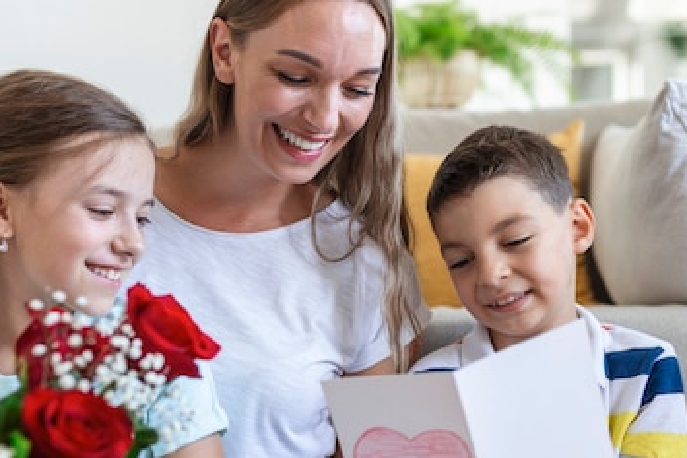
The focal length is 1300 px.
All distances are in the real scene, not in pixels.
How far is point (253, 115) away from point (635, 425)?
0.53 metres

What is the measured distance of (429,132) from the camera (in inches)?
105

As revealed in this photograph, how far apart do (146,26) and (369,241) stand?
207cm

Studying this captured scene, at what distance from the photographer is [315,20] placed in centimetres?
139

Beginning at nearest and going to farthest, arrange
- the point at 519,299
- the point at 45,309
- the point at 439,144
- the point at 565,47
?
the point at 45,309 → the point at 519,299 → the point at 439,144 → the point at 565,47

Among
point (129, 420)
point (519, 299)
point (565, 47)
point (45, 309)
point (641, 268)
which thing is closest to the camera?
point (129, 420)

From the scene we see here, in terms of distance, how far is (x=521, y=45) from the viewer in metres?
3.27

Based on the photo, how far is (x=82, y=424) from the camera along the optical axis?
84 cm

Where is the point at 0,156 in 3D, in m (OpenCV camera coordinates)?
(-0.33, -0.07, 1.25)

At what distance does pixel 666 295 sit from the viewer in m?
2.00

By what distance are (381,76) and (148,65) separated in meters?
2.00

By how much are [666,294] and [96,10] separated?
6.41 feet

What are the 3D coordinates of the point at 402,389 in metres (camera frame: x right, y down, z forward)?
(0.05, 0.14, 1.12)

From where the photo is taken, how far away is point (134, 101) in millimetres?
3446

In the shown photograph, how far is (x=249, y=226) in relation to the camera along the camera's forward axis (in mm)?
1506

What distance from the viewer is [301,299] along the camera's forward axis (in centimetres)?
147

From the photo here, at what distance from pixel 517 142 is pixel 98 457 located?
0.76 m

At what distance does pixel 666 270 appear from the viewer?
6.50 ft

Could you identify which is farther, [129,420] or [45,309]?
[45,309]

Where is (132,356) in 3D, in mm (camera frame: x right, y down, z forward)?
(-149, 90, 912)

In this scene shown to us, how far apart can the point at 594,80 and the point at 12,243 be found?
16.6ft

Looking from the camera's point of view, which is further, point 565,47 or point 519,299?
point 565,47
